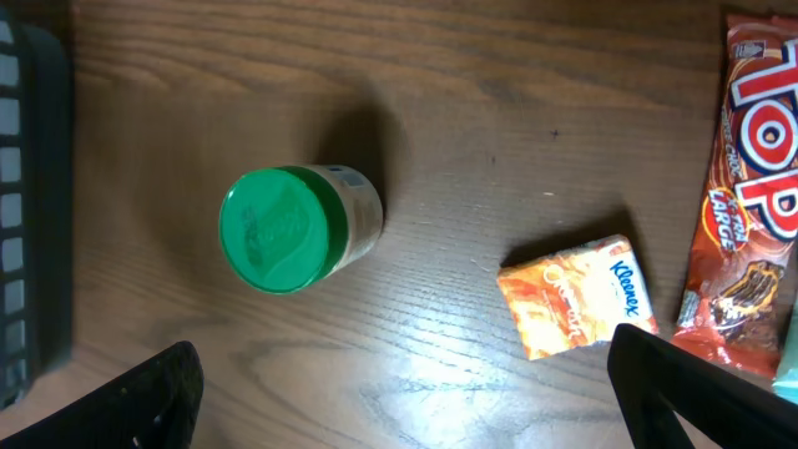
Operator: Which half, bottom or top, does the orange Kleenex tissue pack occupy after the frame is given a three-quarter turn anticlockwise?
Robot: Bottom
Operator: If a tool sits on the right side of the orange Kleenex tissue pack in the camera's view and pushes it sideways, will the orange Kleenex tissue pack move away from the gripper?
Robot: No
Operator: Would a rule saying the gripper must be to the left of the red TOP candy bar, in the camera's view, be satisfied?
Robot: Yes
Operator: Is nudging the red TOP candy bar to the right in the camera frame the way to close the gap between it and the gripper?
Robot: No
